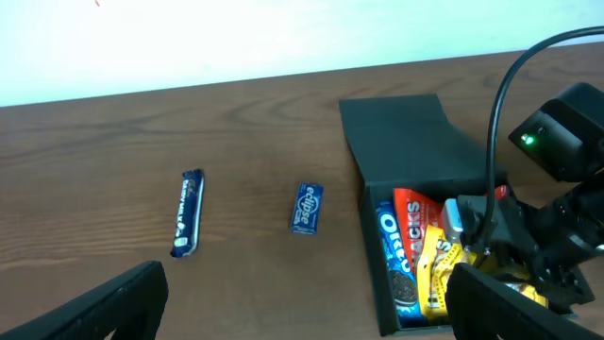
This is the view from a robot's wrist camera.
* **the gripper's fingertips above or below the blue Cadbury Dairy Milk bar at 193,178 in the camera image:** Below.
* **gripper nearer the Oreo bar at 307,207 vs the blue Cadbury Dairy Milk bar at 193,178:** The Oreo bar.
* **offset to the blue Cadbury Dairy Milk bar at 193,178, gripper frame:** Left 7.1 inches; down 6.3 inches; forward 14.5 inches.
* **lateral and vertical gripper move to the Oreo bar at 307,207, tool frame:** Right 0.2 inches; down 7.2 inches.
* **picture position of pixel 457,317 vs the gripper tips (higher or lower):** Lower.
